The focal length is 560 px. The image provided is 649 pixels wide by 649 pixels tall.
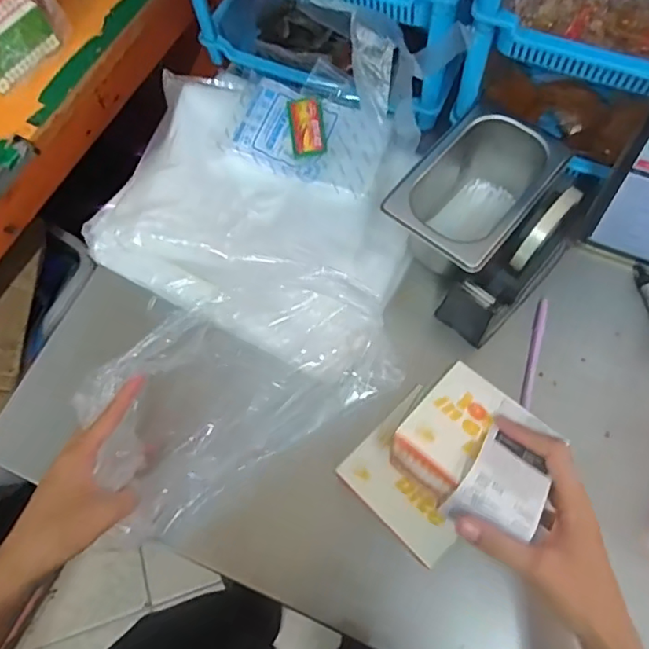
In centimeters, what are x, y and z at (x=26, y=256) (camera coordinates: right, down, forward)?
(-49.6, -11.4, 95.1)

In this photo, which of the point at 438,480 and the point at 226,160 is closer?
the point at 438,480

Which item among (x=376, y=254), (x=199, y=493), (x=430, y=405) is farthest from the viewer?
(x=376, y=254)

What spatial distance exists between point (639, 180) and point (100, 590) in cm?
134.3

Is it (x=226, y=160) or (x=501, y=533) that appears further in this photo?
(x=226, y=160)

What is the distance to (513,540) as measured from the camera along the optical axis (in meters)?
0.370

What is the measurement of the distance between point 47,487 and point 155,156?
357 mm

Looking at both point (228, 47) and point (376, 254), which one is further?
point (228, 47)

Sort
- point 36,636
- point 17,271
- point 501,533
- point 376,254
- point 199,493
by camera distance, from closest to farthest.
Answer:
point 501,533, point 199,493, point 376,254, point 17,271, point 36,636

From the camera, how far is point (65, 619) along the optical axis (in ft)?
4.210

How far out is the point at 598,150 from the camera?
1.983 ft

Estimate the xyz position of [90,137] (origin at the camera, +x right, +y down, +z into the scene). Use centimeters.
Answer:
(-32.4, -26.0, 78.4)

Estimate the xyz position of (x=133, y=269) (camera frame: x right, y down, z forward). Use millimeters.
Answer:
(-198, -58, 590)

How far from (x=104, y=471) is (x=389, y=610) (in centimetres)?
27.0

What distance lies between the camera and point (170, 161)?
602 mm

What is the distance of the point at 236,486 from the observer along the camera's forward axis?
1.578 feet

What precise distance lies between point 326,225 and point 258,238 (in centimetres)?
7.3

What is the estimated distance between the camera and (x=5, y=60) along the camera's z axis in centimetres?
69.8

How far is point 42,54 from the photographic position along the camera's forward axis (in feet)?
2.396

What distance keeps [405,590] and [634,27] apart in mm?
552

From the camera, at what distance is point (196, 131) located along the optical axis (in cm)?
61.3

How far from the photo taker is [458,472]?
0.391 metres

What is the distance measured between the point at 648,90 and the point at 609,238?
0.146 metres
